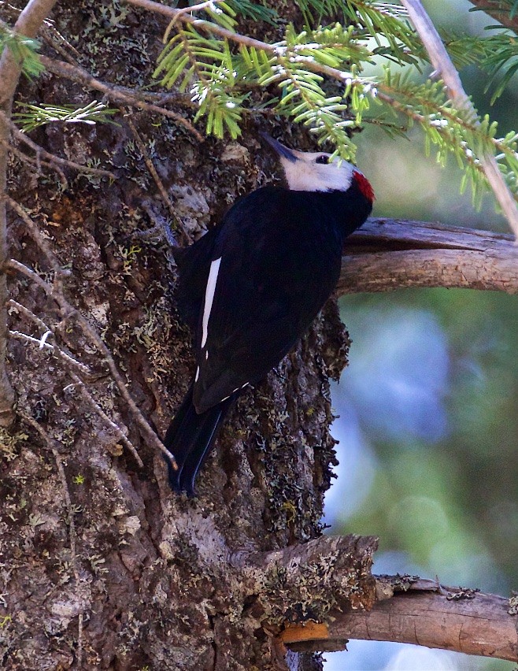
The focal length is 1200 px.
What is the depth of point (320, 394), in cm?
83.0
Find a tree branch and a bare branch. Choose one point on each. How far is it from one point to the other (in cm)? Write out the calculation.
Tree branch: pixel (115, 91), depth: about 60.6 cm
Bare branch: pixel (85, 326), depth: about 56.1 cm
Difference in the image plane: about 11.9 cm
Depth difference = 60.6 - 56.1 = 4.5 cm
Straight-line distance = sqrt(difference in the image plane^2 + depth difference^2) = sqrt(11.9^2 + 4.5^2) = 12.7 cm
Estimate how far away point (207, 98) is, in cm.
57.4
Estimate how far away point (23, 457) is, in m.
0.69
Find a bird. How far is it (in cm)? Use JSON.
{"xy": [258, 287], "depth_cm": 76.1}
